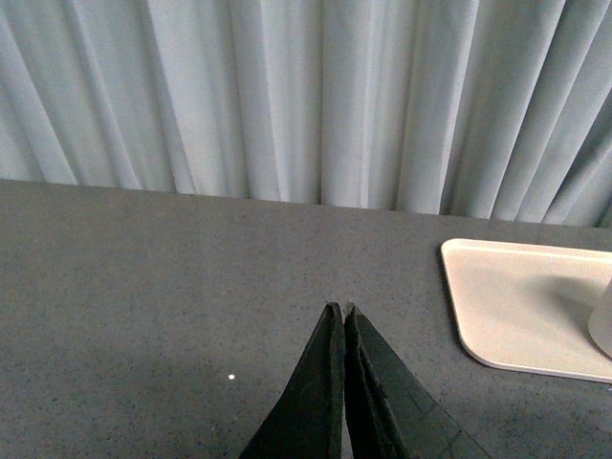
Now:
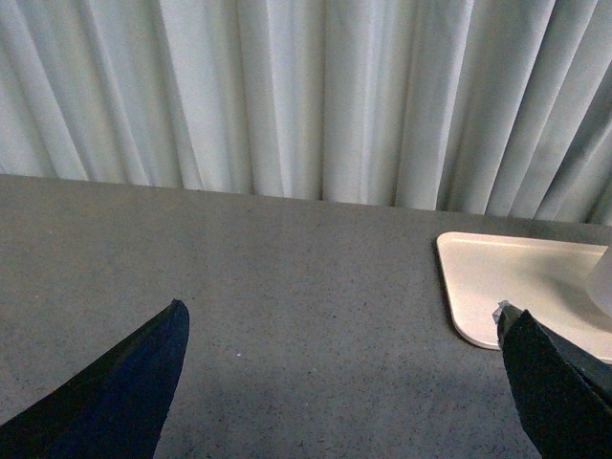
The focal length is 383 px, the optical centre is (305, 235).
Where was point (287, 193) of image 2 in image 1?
[284, 197]
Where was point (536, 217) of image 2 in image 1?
[544, 221]
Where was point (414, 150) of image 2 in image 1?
[416, 152]
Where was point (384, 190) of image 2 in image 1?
[385, 194]
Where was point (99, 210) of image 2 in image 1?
[88, 216]
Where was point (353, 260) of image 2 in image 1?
[353, 270]
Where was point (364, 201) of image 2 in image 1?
[364, 205]
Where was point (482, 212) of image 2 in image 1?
[487, 216]
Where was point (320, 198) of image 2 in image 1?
[319, 202]
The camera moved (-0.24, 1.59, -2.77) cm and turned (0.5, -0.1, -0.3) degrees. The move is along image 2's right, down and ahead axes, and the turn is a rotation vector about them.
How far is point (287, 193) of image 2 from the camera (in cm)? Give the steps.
In image 1: (284, 197)
Lens distortion: small
Corrected for the turn = (284, 197) rotated by (-0.5, 0.1, 0.3) degrees = (285, 200)
Shift in y = 200 - 193 = 7 px, too small to triangulate
Depth ≈ 72.4 cm
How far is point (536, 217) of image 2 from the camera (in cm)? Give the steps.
In image 1: (544, 221)
Lens distortion: small
Corrected for the turn = (544, 221) rotated by (-0.5, 0.1, 0.3) degrees = (545, 226)
Shift in x = 545 - 536 = 9 px, too small to triangulate
Depth ≈ 66.0 cm
